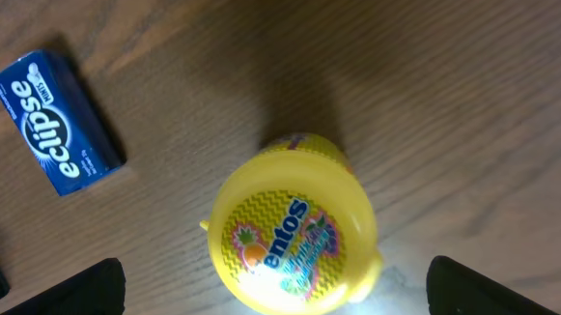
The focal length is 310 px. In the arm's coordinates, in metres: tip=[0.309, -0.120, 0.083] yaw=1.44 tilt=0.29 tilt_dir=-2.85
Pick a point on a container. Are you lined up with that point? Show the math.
Container: at (292, 225)
Spot straight below the gripper: (271, 281)
Error right in the image ≈ 0.006 m
Error up in the image ≈ 0.018 m
Image right, in the arm's axes = (cos(yaw), sin(yaw)) = (cos(1.44), sin(1.44)) = (0.130, 0.991)
Image up, in the arm's axes = (-sin(yaw), cos(yaw)) = (-0.991, 0.130)
Move = error right × image right + error up × image up = 0.006 × (0.130, 0.991) + 0.018 × (-0.991, 0.130) = (-0.017, 0.008) m
Goal = tip + move = (0.309, -0.120) + (-0.017, 0.008) = (0.292, -0.112) m
Distance to move = √((-0.017)² + 0.008²) = 0.019 m
Lined up (within 0.02 m)? 0.019 < 0.02, so yes
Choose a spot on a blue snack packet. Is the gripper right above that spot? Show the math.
Blue snack packet: at (41, 95)
Spot straight below the gripper: (271, 281)
Error right in the image ≈ -0.140 m
Error up in the image ≈ 0.061 m
Image right, in the arm's axes = (cos(yaw), sin(yaw)) = (cos(1.44), sin(1.44)) = (0.130, 0.991)
Image up, in the arm's axes = (-sin(yaw), cos(yaw)) = (-0.991, 0.130)
Move = error right × image right + error up × image up = -0.140 × (0.130, 0.991) + 0.061 × (-0.991, 0.130) = (-0.079, -0.131) m
Goal = tip + move = (0.309, -0.120) + (-0.079, -0.131) = (0.230, -0.251) m
Distance to move = √((-0.079)² + (-0.131)²) = 0.153 m
Lined up (within 0.02 m)? 0.153 ≥ 0.02, so no
